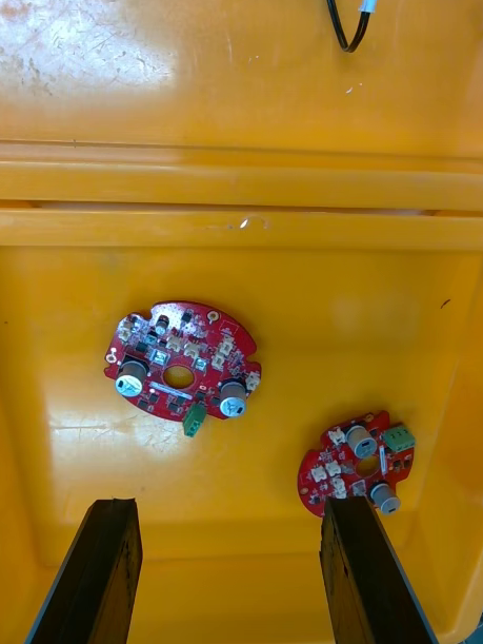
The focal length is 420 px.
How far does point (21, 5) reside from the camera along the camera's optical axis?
0.182 meters

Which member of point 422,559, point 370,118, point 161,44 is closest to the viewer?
point 161,44

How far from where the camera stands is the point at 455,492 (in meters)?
0.288

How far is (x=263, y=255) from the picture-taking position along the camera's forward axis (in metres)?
0.237

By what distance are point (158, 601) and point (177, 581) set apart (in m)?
0.019

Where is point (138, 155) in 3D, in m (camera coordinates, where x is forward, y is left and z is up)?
(0.205, 0.052, 0.084)

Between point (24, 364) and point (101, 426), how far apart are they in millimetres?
64

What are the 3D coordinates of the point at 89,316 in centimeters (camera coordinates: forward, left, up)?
(24.3, 9.0, 0.3)

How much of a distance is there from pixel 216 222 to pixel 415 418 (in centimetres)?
21.6

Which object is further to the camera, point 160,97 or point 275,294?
point 275,294

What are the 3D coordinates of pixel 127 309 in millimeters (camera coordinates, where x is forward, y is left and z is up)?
(243, 67, 7)

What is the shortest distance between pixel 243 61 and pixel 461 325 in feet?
0.667

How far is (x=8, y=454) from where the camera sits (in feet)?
0.894

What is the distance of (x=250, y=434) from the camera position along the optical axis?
0.947ft

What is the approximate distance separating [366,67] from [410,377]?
0.620 feet

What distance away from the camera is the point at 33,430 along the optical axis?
27.3cm

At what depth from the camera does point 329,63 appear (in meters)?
0.202

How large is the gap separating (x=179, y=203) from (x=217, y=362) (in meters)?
0.111

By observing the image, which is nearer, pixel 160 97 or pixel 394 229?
pixel 394 229

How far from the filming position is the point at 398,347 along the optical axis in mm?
270

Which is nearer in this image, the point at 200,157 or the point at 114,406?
the point at 200,157

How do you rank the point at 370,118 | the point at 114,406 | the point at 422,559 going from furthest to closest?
the point at 422,559, the point at 114,406, the point at 370,118

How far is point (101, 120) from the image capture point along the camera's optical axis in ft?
0.667
